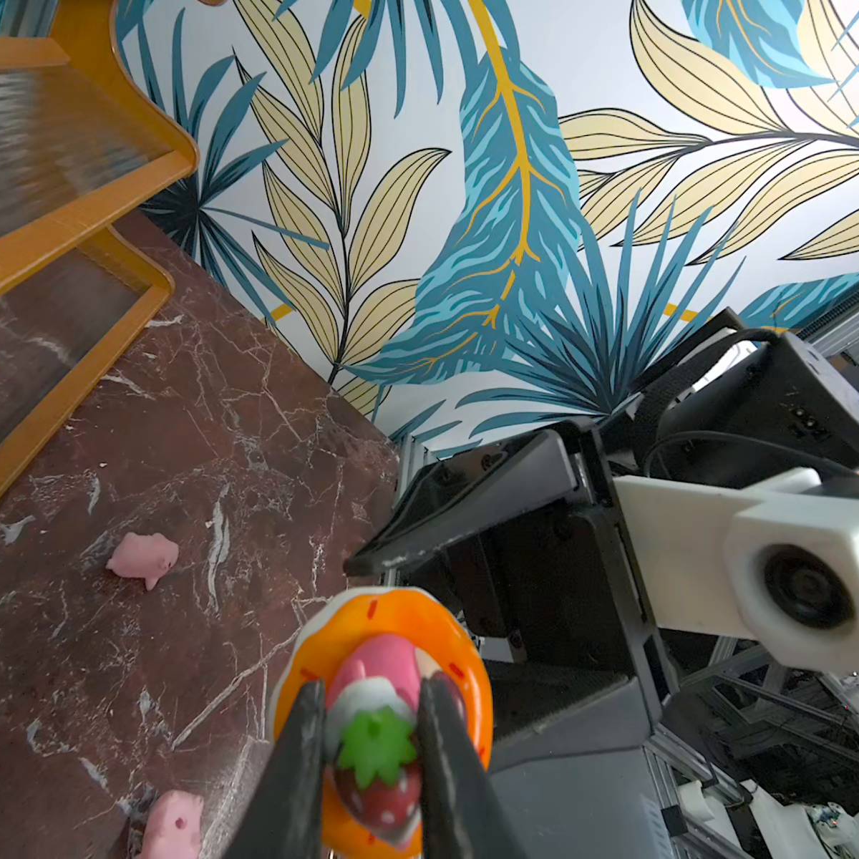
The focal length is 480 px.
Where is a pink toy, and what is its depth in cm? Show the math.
Location: (144, 556)
Edge pixels: (120, 543), (167, 571)
Apparent span = sqrt((167 - 120)^2 + (571 - 543)^2) = 55 px
True span ≈ 3.9 cm
Distance from the camera = focal length * true span / apparent span = 480 * 3.9 / 55 = 34.0 cm
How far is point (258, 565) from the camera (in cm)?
45.7
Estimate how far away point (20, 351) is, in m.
0.413
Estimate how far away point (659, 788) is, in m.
0.698
